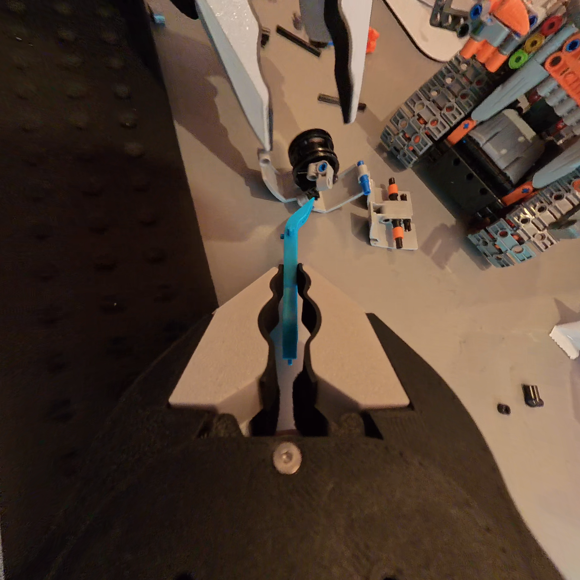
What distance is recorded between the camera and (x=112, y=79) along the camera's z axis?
0.495 ft

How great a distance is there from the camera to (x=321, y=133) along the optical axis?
14.7 centimetres

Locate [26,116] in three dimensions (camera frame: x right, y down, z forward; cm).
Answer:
(-14.4, -9.5, 13.3)

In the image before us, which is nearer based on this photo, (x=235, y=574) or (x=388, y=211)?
(x=235, y=574)

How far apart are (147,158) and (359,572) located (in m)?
0.187

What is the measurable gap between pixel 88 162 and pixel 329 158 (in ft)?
0.447

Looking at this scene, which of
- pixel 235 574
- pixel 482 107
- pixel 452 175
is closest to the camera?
pixel 235 574

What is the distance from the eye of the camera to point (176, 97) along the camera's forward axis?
0.604 ft

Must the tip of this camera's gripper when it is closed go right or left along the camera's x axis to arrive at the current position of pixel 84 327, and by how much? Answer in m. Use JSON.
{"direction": "left", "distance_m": 0.097}

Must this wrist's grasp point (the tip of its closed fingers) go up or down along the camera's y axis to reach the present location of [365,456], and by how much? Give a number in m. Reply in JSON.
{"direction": "down", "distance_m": 0.049}

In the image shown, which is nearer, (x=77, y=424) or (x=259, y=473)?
(x=259, y=473)

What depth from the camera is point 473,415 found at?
0.576ft

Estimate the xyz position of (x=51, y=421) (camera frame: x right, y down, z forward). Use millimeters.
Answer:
(-101, 56, 103)

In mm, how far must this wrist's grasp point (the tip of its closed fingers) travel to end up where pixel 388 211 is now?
98

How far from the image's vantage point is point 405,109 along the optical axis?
188 millimetres

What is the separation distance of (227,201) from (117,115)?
0.077m

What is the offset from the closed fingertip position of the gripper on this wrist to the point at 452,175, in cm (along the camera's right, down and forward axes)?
(13.6, -8.1, 5.2)

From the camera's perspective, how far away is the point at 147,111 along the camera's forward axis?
0.153m

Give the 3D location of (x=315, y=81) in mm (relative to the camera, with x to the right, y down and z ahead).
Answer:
(24, -193, 226)

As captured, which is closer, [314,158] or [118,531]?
[118,531]

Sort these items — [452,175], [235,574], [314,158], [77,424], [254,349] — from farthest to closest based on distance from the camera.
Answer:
[452,175] > [314,158] > [77,424] > [254,349] > [235,574]

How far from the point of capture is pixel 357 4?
0.119 metres

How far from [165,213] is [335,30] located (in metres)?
0.134

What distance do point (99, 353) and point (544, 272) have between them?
14.06 inches

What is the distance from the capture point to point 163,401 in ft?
0.208

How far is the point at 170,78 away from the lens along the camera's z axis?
0.614 ft

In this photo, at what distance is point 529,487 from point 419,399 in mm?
203
